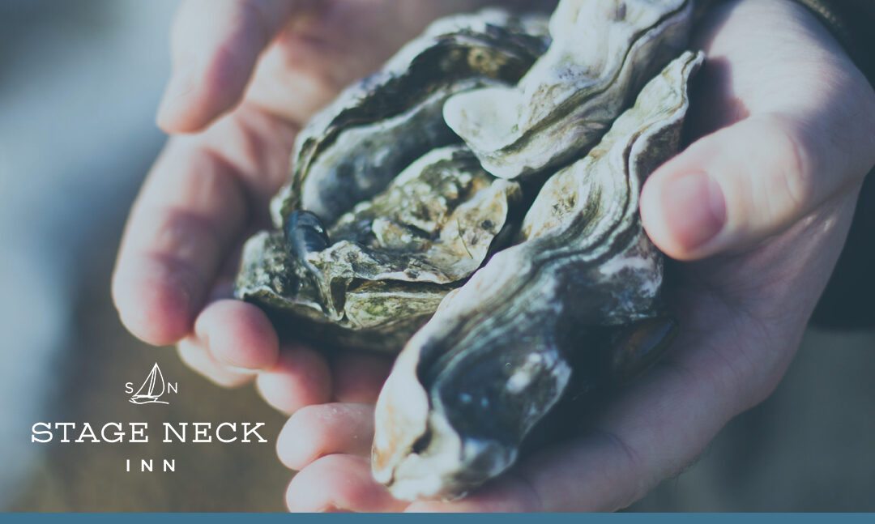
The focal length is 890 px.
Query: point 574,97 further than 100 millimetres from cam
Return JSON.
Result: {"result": true}
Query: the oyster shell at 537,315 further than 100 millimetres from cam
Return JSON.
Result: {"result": true}
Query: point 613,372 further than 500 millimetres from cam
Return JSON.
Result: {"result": false}
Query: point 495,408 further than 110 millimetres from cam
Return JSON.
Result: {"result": true}
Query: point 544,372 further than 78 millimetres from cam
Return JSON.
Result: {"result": true}
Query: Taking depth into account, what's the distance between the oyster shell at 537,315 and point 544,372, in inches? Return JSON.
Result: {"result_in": 0.5}
